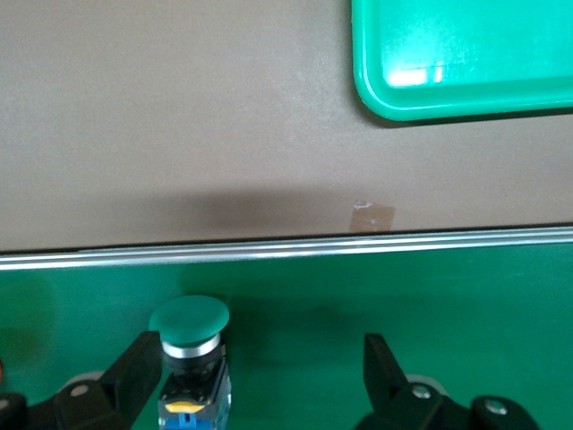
The spot at column 239, row 299 or the spot at column 40, row 212, which one's closer?
=> The spot at column 239, row 299.
Work out how far the green-capped button @ column 189, row 323 is from the camera's viewpoint.
=> ~180 mm.
How much distance separates the camera from the spot at column 149, row 230?
=> ~259 mm.
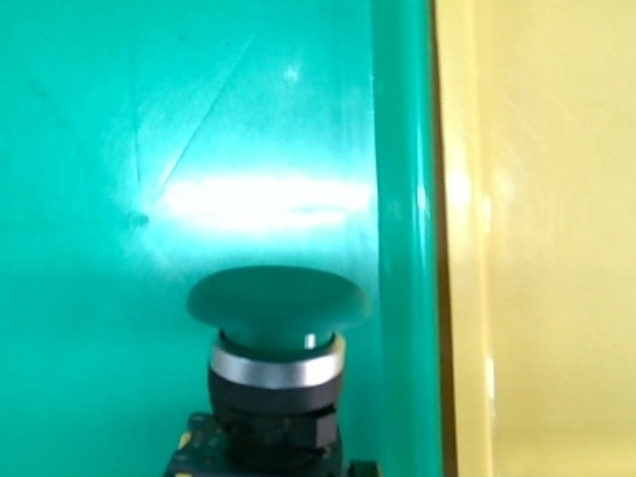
The green-capped button @ column 277, row 348 or the spot at column 130, row 388, which one's closer?
=> The green-capped button @ column 277, row 348.
Work out how far the green tray @ column 19, row 166 is from the camera's viewpoint.
=> ~282 mm.
How much distance separates the camera from the spot at column 285, row 211?
=> ~286 mm.
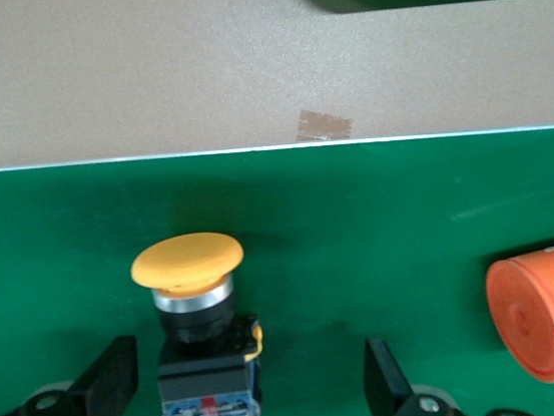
Work out how far the orange cylinder @ column 548, row 317 is from the camera's viewpoint.
=> ~134 mm.
How much distance separates the camera from the spot at column 231, row 202?
=> ~151 mm.
